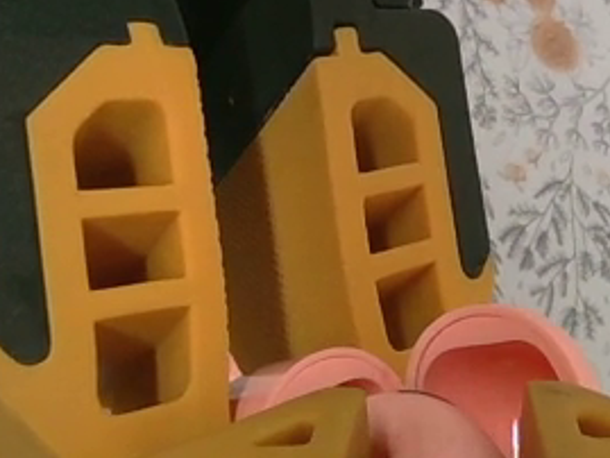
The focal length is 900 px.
For this image, determine the depth of point [173, 264]. Answer in a sentence.
Answer:
That's 10.7 cm.
What is the depth value of point [270, 114]? Tell me briefly.
Answer:
Depth: 12.7 cm.
So which is further, point [422, 64] or point [515, 323]? Answer in a sentence.
Answer:
Point [422, 64] is further away.
Determine whether point [153, 94] is positioned at a distance of less than 4 cm from the camera. Yes or no?
Answer:
No
Which sits in front relative to the camera, point [280, 48] or point [552, 422]? Tell me briefly.
Answer:
Point [552, 422], by the look of it.
Distance from point [173, 264] to point [280, 48]? Tell me briefly.
Answer:
Somewhere around 3.6 cm.
